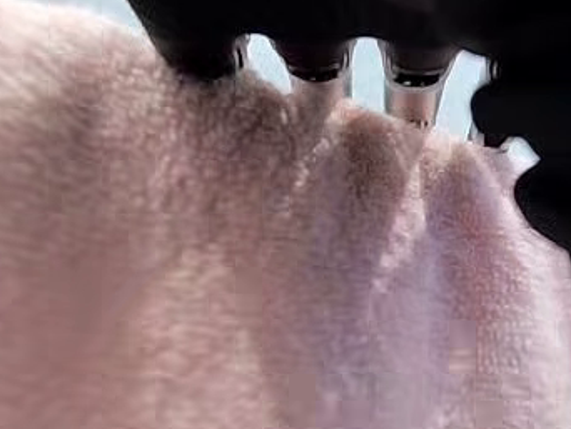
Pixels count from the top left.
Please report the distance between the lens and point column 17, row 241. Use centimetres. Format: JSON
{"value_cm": 15.8}
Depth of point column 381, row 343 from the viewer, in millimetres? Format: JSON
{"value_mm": 141}
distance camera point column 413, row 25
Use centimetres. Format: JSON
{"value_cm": 8.8}
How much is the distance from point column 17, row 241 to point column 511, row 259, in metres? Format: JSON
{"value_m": 0.137}
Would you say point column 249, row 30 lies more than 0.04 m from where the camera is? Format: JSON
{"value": true}
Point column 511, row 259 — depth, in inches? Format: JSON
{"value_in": 5.6}
